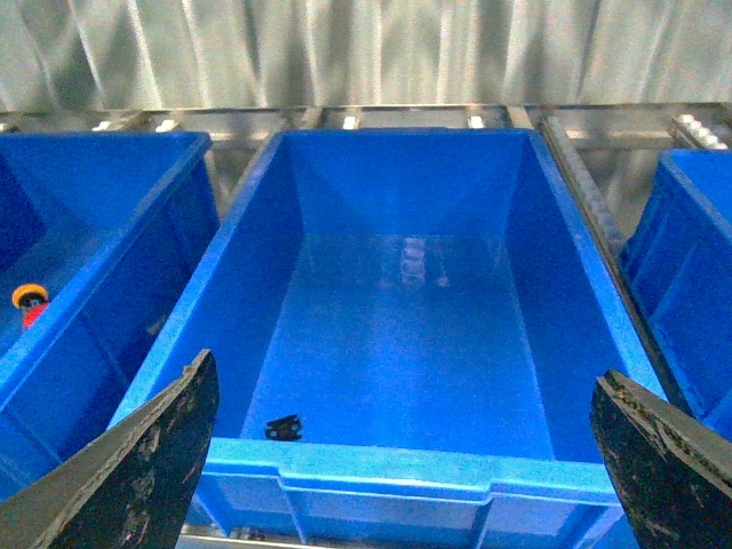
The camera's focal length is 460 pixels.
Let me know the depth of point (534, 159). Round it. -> That's 60 centimeters.
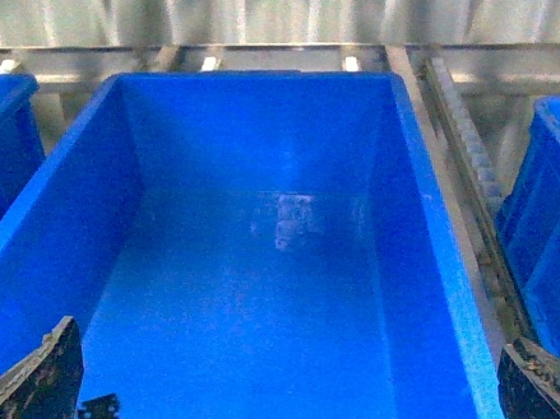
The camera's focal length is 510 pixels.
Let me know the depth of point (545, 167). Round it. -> That's 55 centimeters.
